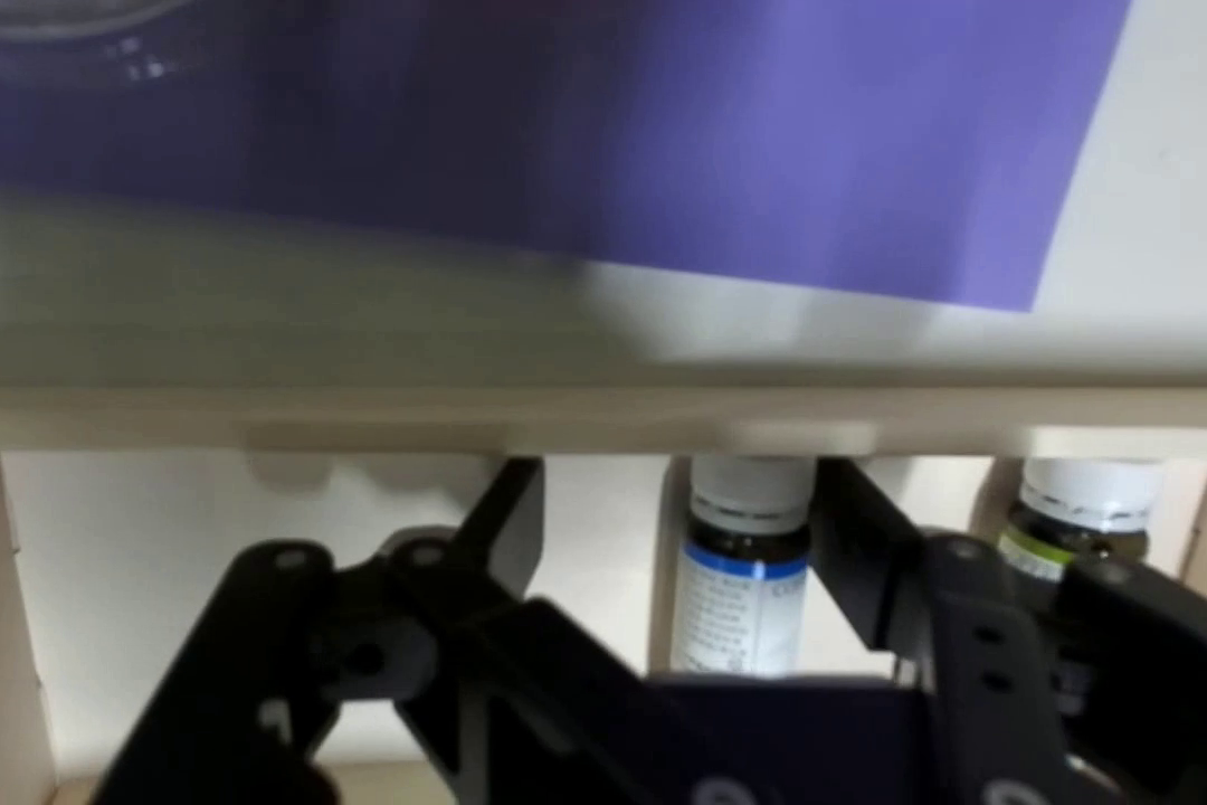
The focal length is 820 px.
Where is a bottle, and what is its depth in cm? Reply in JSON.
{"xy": [744, 549], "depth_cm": 14.7}
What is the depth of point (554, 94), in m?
0.134
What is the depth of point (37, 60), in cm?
12.3
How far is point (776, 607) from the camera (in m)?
0.148
